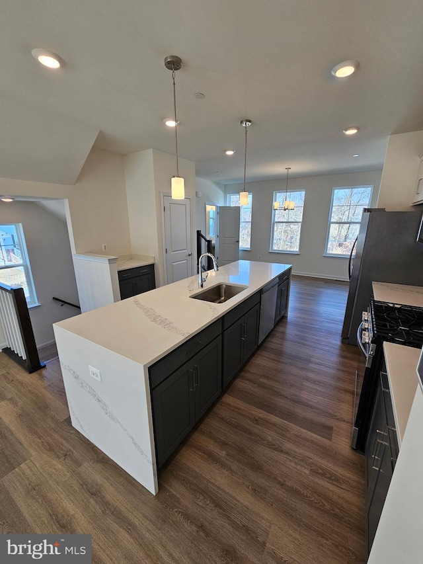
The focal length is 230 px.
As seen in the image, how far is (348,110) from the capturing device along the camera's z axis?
7.85 feet

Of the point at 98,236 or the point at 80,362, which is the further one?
the point at 98,236

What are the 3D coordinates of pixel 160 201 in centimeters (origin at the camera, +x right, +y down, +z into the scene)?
(-89, -140, 397)

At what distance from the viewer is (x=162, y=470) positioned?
5.09 ft

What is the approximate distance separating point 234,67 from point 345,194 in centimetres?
549

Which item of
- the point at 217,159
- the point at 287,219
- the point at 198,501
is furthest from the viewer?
the point at 287,219

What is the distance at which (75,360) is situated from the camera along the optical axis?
5.08ft

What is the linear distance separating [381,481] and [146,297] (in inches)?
77.0

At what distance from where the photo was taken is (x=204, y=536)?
124cm

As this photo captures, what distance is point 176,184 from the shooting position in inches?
80.3

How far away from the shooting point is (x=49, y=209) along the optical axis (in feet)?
13.4

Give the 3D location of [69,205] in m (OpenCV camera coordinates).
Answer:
(-2.12, -1.13, 3.41)

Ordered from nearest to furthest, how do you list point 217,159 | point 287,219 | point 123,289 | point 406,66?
point 406,66 → point 123,289 → point 217,159 → point 287,219

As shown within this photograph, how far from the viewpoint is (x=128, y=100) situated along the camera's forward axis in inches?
85.7

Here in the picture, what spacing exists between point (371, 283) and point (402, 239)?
1.90 feet

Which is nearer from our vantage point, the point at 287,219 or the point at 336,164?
the point at 336,164

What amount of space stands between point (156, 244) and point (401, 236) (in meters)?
3.48

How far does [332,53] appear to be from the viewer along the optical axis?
157 cm

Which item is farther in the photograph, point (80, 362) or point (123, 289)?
point (123, 289)

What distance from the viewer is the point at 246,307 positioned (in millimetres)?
2361

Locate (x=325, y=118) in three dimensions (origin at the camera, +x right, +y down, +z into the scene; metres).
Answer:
(1.30, -1.86, 2.61)

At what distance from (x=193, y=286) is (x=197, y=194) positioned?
4.61m

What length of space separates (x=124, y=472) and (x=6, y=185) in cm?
331
